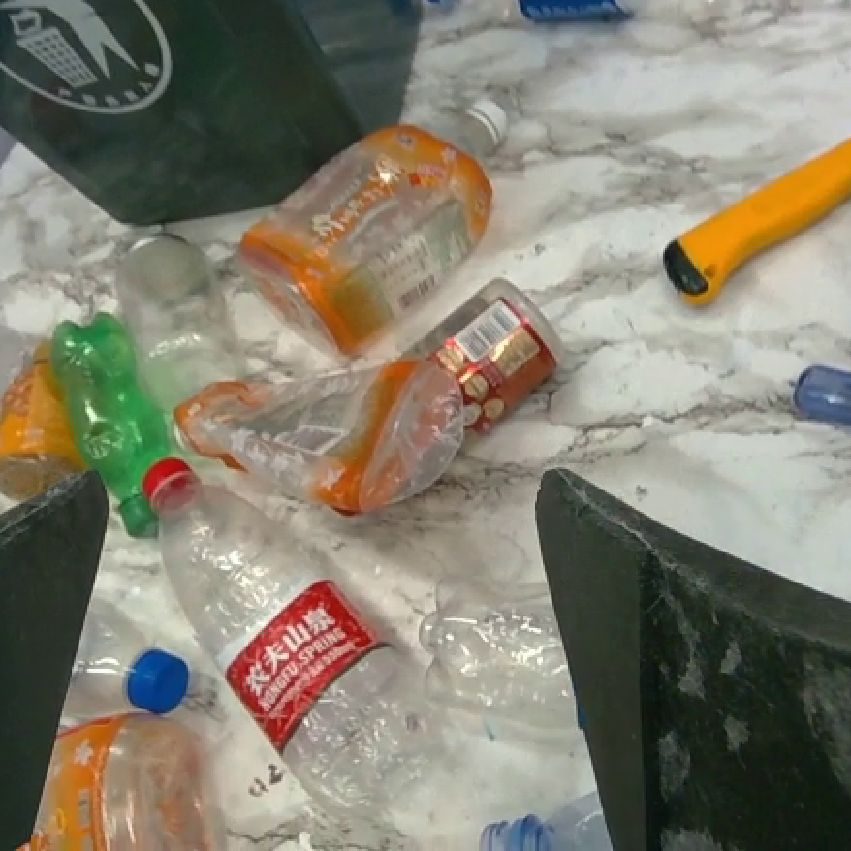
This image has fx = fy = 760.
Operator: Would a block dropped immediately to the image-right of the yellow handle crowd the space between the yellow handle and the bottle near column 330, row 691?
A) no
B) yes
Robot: A
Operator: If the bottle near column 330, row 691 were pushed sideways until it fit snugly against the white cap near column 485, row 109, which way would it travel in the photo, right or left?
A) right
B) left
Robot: A
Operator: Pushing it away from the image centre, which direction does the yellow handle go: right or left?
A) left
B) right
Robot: B
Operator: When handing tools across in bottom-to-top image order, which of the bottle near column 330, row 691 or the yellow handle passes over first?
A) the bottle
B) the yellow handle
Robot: A
